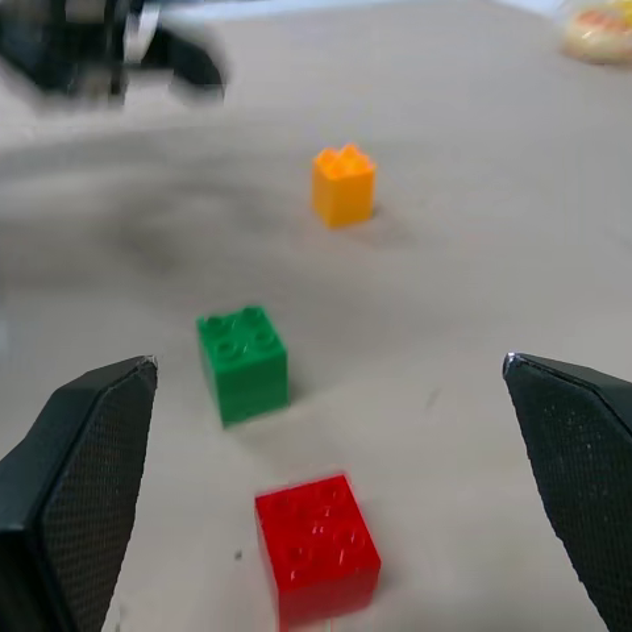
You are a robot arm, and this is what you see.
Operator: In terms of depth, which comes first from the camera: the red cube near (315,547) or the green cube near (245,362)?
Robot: The red cube.
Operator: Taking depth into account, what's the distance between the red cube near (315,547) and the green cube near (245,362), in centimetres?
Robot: 7 centimetres.
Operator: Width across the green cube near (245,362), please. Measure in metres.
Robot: 0.03 metres.
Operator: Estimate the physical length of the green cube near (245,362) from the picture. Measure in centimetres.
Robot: 4 centimetres.
